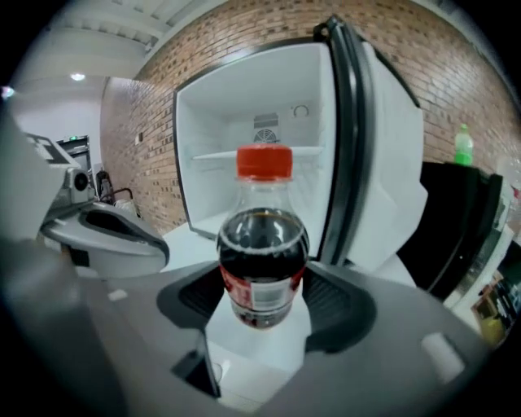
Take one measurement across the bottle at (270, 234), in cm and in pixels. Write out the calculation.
Actual span ≈ 5.1 cm
Edges: (217, 243), (304, 229)
Span in the image = √((304 − 217)² + (243 − 229)²) = 88 px
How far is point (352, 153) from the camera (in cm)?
13.3
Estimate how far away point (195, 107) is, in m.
0.296
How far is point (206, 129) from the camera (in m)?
0.355
